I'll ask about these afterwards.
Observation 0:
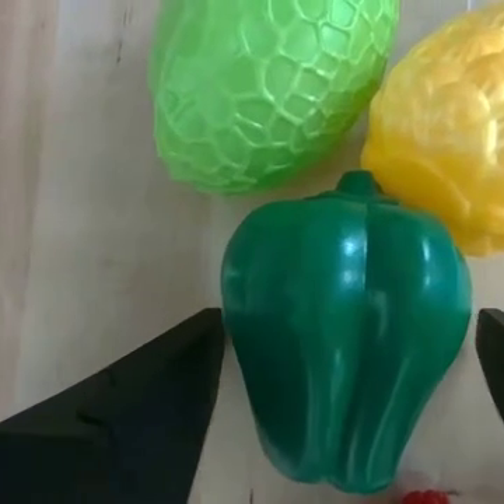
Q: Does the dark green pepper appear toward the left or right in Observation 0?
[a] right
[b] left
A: [a] right
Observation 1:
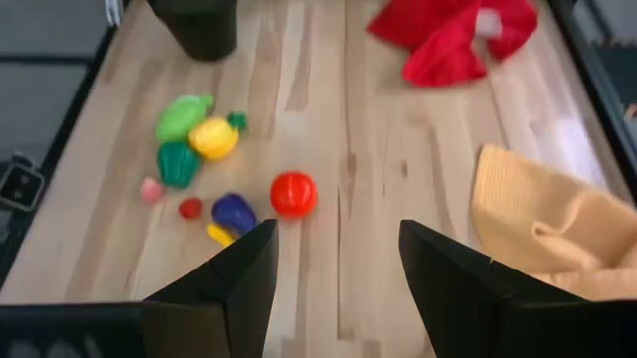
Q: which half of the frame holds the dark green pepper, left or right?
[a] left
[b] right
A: [a] left
